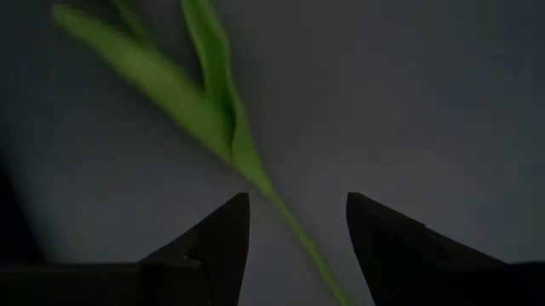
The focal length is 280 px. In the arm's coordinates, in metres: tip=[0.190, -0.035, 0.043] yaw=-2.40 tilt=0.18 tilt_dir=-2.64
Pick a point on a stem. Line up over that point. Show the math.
Stem: pixel (311, 246)
Going straight down, the gripper lands at: (275, 152)
Gap right in the picture ~ 0.025 m
Gap up in the picture ~ -0.072 m
Picture right, in the arm's axes = (cos(yaw), sin(yaw)) = (cos(-2.40), sin(-2.40)) = (-0.737, -0.675)
Picture up, in the arm's axes = (-sin(yaw), cos(yaw)) = (0.675, -0.737)
Move = gap right * picture right + gap up * picture up = 0.025 * (-0.737, -0.675) + (-0.072) * (0.675, -0.737) = (-0.067, 0.036) m
Target = tip + move = (0.190, -0.035) + (-0.067, 0.036) = (0.123, 0.001) m
Length of the move = sqrt((-0.067)**2 + 0.036**2) = 0.076 m
Lined up already (within 0.02 m)? 0.076 >= 0.02, so no
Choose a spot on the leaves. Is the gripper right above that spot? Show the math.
Leaves: pixel (196, 102)
Going straight down, the gripper lands at: (275, 152)
Gap right in the picture ~ -0.040 m
Gap up in the picture ~ 0.033 m
Picture right, in the arm's axes = (cos(yaw), sin(yaw)) = (cos(-2.40), sin(-2.40)) = (-0.737, -0.675)
Picture up, in the arm's axes = (-sin(yaw), cos(yaw)) = (0.675, -0.737)
Move = gap right * picture right + gap up * picture up = -0.040 * (-0.737, -0.675) + 0.033 * (0.675, -0.737) = (0.052, 0.003) m
Target = tip + move = (0.190, -0.035) + (0.052, 0.003) = (0.242, -0.032) m
Length of the move = sqrt(0.052**2 + 0.003**2) = 0.052 m
Lined up (within 0.02 m)? 0.052 >= 0.02, so no
